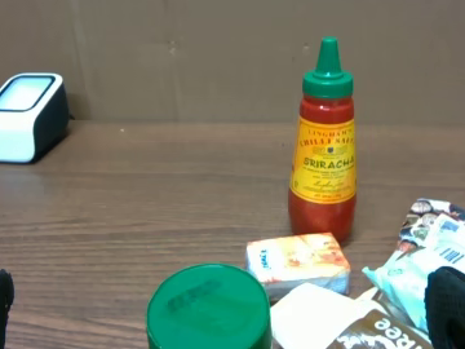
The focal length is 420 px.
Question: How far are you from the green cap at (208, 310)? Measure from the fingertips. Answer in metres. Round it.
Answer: About 0.14 metres

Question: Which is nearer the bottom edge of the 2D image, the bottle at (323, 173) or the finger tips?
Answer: The finger tips

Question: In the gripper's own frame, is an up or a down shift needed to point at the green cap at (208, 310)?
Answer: Down

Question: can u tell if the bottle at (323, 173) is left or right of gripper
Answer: Right

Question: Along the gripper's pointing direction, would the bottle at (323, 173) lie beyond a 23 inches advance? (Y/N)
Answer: N

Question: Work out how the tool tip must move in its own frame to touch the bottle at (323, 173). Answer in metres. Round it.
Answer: Right: 0.08 metres, down: 0.11 metres, forward: 0.24 metres

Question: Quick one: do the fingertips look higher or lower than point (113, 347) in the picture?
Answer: Higher

